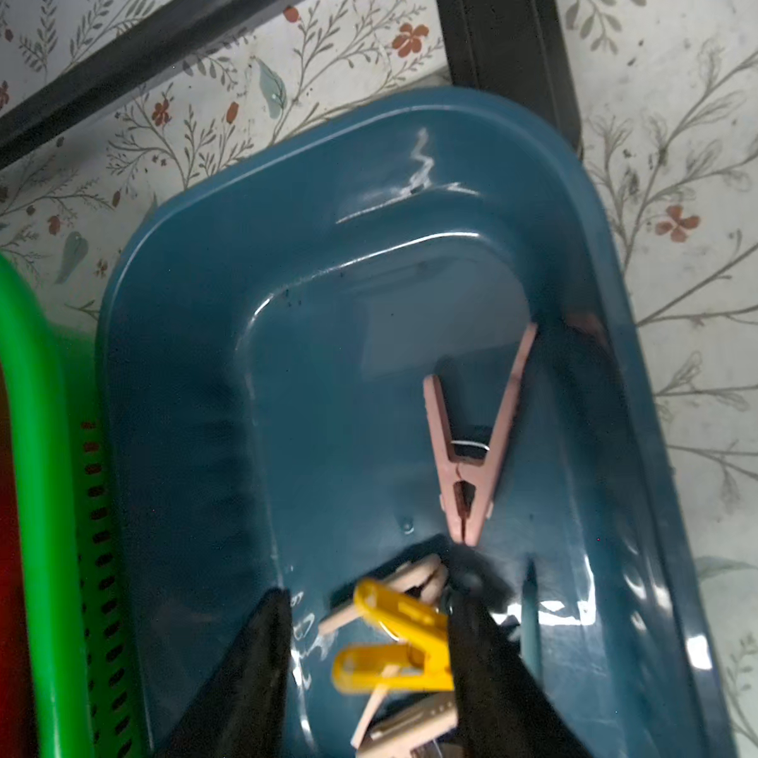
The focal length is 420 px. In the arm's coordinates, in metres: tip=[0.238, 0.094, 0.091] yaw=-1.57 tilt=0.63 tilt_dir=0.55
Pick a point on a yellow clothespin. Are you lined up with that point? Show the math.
Yellow clothespin: pixel (391, 609)
Going straight down, the gripper lands at: (446, 523)
Offset right in the picture ≈ -0.011 m
Offset up in the picture ≈ -0.019 m
Picture right, in the arm's axes = (cos(yaw), sin(yaw)) = (cos(-1.57), sin(-1.57)) = (0.001, -1.000)
Picture up, in the arm's axes = (-sin(yaw), cos(yaw)) = (1.000, 0.001)
Move = offset right × picture right + offset up × picture up = -0.011 × (0.001, -1.000) + (-0.019) × (1.000, 0.001) = (-0.019, 0.011) m
Target = tip + move = (0.238, 0.094) + (-0.019, 0.011) = (0.219, 0.105) m
Distance to move = √((-0.019)² + 0.011²) = 0.022 m
Lined up (within 0.02 m)? 0.022 ≥ 0.02, so no
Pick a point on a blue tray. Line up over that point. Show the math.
Blue tray: pixel (362, 261)
Going straight down, the gripper lands at: (446, 523)
Offset right in the picture ≈ -0.033 m
Offset up in the picture ≈ 0.099 m
Picture right, in the arm's axes = (cos(yaw), sin(yaw)) = (cos(-1.57), sin(-1.57)) = (0.001, -1.000)
Picture up, in the arm's axes = (-sin(yaw), cos(yaw)) = (1.000, 0.001)
Move = offset right × picture right + offset up × picture up = -0.033 × (0.001, -1.000) + 0.099 × (1.000, 0.001) = (0.099, 0.033) m
Target = tip + move = (0.238, 0.094) + (0.099, 0.033) = (0.337, 0.127) m
Distance to move = √(0.099² + 0.033²) = 0.104 m
Already lined up (within 0.02 m)? 0.104 ≥ 0.02, so no
